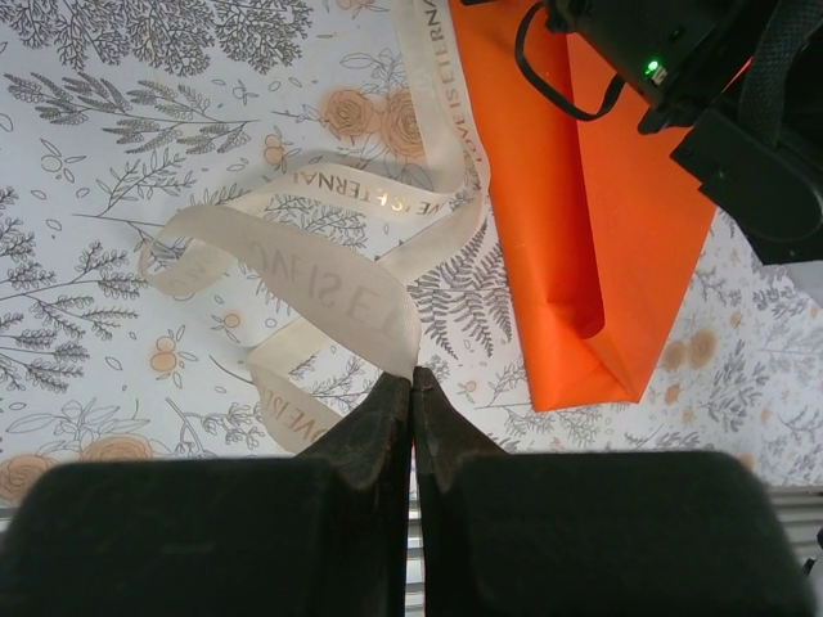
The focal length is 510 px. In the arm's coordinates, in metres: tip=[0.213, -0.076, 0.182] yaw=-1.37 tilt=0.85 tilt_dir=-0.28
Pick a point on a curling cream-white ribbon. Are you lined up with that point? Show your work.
Curling cream-white ribbon: at (352, 301)
Going straight down, the gripper lands at: (281, 304)
Offset right in the image ≈ -0.012 m, after correcting for the viewing angle (in raw pixels, the point is right of the landing spot)
Offset up in the image ≈ 0.021 m
Image right, in the arm's axes = (cos(yaw), sin(yaw)) = (cos(-1.37), sin(-1.37)) = (0.199, -0.980)
Image up, in the arm's axes = (-sin(yaw), cos(yaw)) = (0.980, 0.199)
Move = offset right · image right + offset up · image up = -0.012 · (0.199, -0.980) + 0.021 · (0.980, 0.199) = (0.018, 0.016) m
Target = tip + move = (0.213, -0.076) + (0.018, 0.016) = (0.231, -0.060) m
Distance to move = √(0.018² + 0.016²) = 0.024 m
Lined up (within 0.02 m)? 0.024 ≥ 0.02, so no
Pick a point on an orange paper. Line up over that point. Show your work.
Orange paper: at (601, 219)
Going straight down, the gripper lands at: (281, 304)
Offset right in the image ≈ 0.217 m
Offset up in the image ≈ 0.052 m
Image right, in the arm's axes = (cos(yaw), sin(yaw)) = (cos(-1.37), sin(-1.37)) = (0.199, -0.980)
Image up, in the arm's axes = (-sin(yaw), cos(yaw)) = (0.980, 0.199)
Move = offset right · image right + offset up · image up = 0.217 · (0.199, -0.980) + 0.052 · (0.980, 0.199) = (0.094, -0.202) m
Target = tip + move = (0.213, -0.076) + (0.094, -0.202) = (0.307, -0.278) m
Distance to move = √(0.094² + (-0.202)²) = 0.223 m
Lined up to begin with (within 0.02 m)? 0.223 ≥ 0.02, so no
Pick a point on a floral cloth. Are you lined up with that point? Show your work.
Floral cloth: at (147, 108)
Going straight down, the gripper lands at: (281, 304)
Offset right in the image ≈ -0.066 m
Offset up in the image ≈ 0.106 m
Image right, in the arm's axes = (cos(yaw), sin(yaw)) = (cos(-1.37), sin(-1.37)) = (0.199, -0.980)
Image up, in the arm's axes = (-sin(yaw), cos(yaw)) = (0.980, 0.199)
Move = offset right · image right + offset up · image up = -0.066 · (0.199, -0.980) + 0.106 · (0.980, 0.199) = (0.091, 0.086) m
Target = tip + move = (0.213, -0.076) + (0.091, 0.086) = (0.304, 0.010) m
Distance to move = √(0.091² + 0.086²) = 0.125 m
Lined up (within 0.02 m)? 0.125 ≥ 0.02, so no
